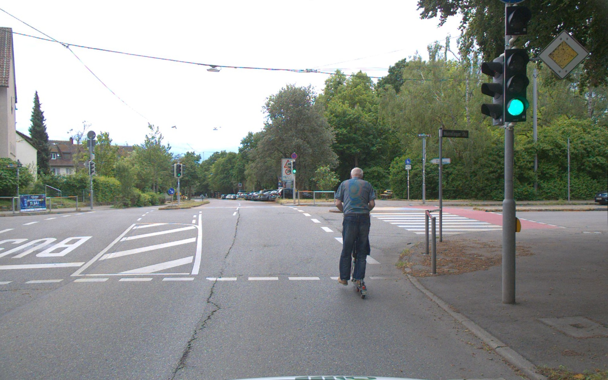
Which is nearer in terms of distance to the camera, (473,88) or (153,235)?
(153,235)

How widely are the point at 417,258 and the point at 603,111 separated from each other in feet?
139

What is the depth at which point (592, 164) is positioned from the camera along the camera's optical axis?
41.0 metres

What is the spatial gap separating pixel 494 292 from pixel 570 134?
34.9 meters

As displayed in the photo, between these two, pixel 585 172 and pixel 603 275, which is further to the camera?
pixel 585 172

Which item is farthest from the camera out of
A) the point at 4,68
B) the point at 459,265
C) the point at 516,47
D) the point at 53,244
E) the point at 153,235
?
the point at 4,68

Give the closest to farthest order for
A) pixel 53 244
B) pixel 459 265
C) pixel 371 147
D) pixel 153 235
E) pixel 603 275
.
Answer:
pixel 603 275, pixel 459 265, pixel 53 244, pixel 153 235, pixel 371 147

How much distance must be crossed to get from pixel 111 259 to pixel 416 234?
366 inches

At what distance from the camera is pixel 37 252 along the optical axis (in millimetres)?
12029

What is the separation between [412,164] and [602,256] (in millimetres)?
27271

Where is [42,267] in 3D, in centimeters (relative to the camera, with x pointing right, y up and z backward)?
(-511, -147, -982)

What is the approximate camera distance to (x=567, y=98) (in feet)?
140

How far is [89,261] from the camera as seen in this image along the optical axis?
1041 centimetres

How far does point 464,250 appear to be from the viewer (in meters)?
11.8

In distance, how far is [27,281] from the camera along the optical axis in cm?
836

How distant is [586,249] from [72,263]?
11.0m

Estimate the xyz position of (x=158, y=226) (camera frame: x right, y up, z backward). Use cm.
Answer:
(-528, -134, -1799)

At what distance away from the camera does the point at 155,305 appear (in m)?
6.69

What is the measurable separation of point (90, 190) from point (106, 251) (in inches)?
1353

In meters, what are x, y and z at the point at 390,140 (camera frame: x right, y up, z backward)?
(10.12, 5.50, -63.42)

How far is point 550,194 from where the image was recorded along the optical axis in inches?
1453

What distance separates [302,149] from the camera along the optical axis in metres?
44.9

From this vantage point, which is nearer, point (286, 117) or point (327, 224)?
point (327, 224)
